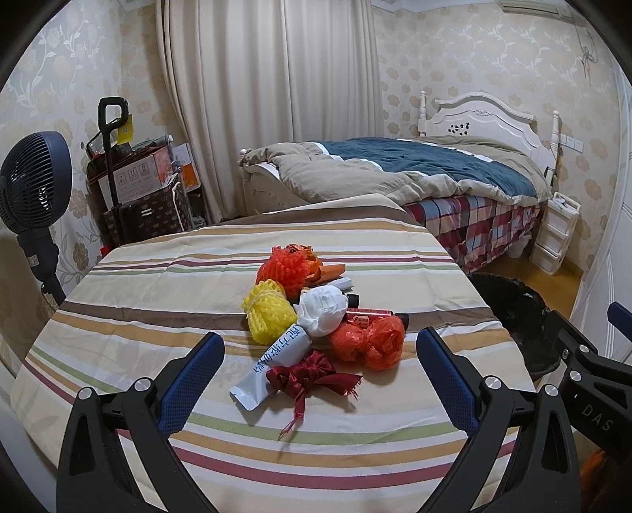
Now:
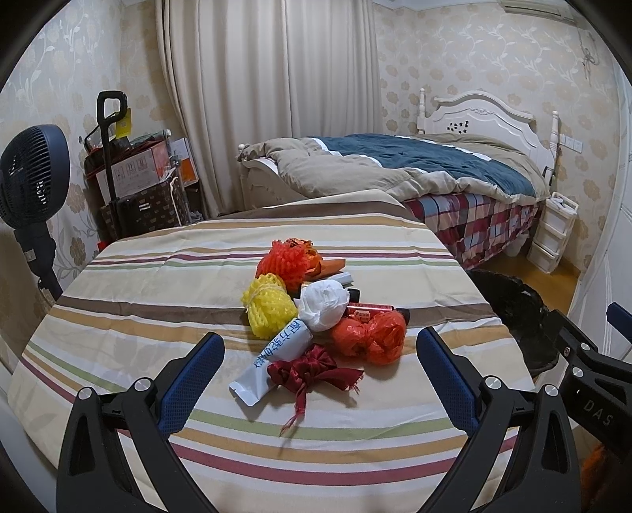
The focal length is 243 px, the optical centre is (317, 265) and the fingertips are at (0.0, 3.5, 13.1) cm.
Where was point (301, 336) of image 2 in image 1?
[300, 342]
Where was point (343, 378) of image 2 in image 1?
[341, 383]
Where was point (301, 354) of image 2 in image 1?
[300, 360]
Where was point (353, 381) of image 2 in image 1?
[351, 386]
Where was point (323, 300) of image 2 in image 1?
[322, 306]
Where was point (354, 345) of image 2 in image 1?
[352, 351]
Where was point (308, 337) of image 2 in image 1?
[307, 343]
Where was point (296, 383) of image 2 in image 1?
[295, 388]
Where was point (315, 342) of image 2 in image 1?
[314, 348]
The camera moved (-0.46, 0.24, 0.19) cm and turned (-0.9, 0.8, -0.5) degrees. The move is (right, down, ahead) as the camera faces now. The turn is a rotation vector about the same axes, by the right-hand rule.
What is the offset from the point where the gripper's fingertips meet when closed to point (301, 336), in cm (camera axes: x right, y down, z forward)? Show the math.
Same point in image 1: (300, 342)
Lens distortion: small
With the camera's turn undone = (300, 342) rotated by (0.9, -0.8, 0.5) degrees = (296, 338)
Disparity in x = 296 - 301 = -5 px, too small to triangulate
Depth ≈ 21.2 cm
Right of the camera ≈ -1.5 cm
Down from the camera ≈ 6.4 cm
Offset = (right, down, depth) - fingertips = (-1.5, 6.4, 21.2) - (0.0, 3.5, 13.1) = (-1.5, 2.9, 8.1) cm
Between the fingers? no
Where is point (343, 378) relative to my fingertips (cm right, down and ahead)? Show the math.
Same point in image 1: (341, 383)
Lens distortion: small
With the camera's turn undone = (341, 383) rotated by (0.9, -0.8, 0.5) degrees = (336, 378)
Disparity in x = 336 - 343 = -7 px, too small to triangulate
Depth ≈ 18.4 cm
Right of the camera ≈ 2.1 cm
Down from the camera ≈ 9.3 cm
Offset = (right, down, depth) - fingertips = (2.1, 9.3, 18.4) - (0.0, 3.5, 13.1) = (2.1, 5.8, 5.3) cm
Between the fingers? no
